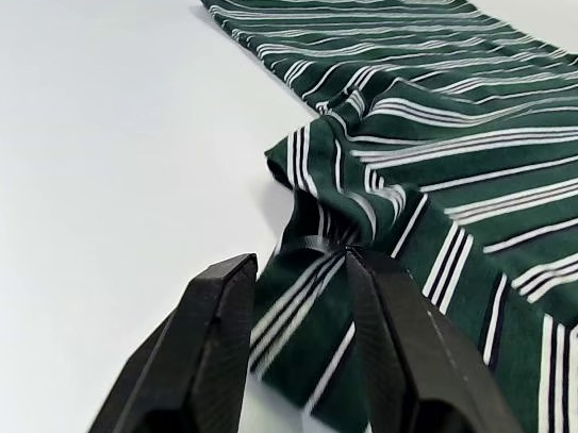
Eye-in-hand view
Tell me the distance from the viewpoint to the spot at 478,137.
That's 8.3 inches.
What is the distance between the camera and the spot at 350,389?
Roughly 3.8 inches from the viewpoint.
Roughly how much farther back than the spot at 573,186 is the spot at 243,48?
I'd say 3.1 inches.
